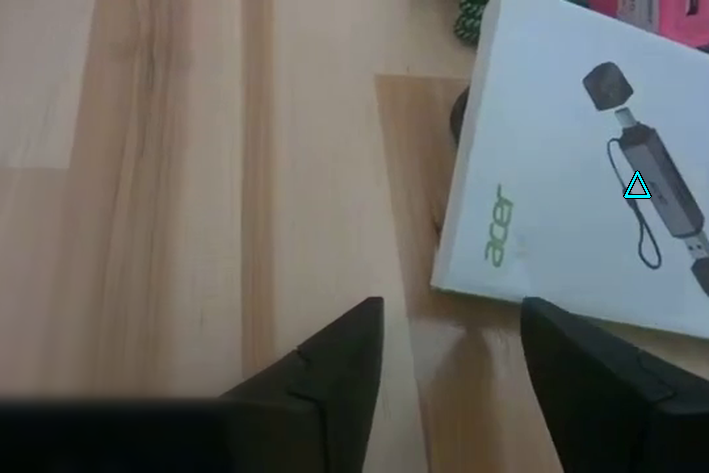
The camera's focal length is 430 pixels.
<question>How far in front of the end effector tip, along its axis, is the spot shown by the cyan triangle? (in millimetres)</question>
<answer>21 mm</answer>
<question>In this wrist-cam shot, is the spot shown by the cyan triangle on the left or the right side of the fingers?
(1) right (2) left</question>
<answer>1</answer>
